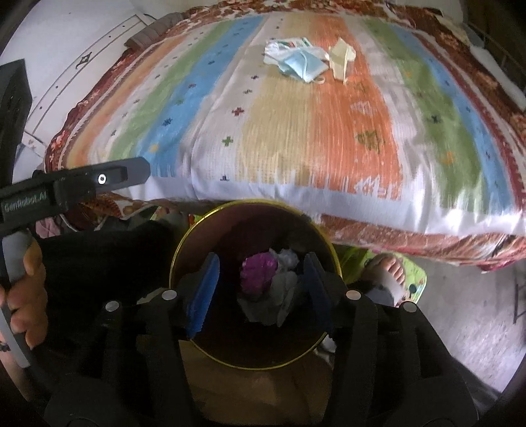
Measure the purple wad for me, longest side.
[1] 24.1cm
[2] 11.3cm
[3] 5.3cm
2
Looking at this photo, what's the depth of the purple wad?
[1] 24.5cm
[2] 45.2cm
2
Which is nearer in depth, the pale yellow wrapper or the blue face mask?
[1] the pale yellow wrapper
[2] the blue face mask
1
